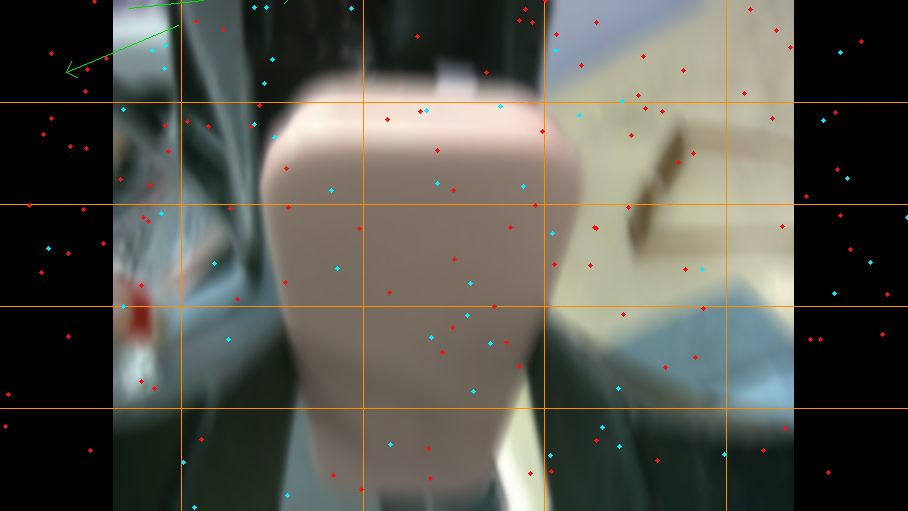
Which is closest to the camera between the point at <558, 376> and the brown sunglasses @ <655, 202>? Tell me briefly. The point at <558, 376> sits closer.
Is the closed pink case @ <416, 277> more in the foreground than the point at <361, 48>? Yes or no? yes
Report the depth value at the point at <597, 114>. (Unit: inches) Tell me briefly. Approximately 24.9 inches.
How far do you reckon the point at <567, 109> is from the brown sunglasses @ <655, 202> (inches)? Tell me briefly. roughly 9.6 inches
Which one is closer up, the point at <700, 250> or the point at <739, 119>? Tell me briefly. The point at <700, 250>, it seems.
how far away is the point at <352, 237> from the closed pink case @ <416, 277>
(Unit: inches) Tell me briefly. About 0.7 inches, straight-line.
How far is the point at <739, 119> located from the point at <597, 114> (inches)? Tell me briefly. I'd say 6.5 inches.
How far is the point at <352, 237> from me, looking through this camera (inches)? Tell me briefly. I'd say 3.9 inches.
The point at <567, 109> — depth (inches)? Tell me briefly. The camera is 26.2 inches from the point at <567, 109>.
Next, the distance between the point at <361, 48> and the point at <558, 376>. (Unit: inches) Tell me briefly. 5.7 inches or so.
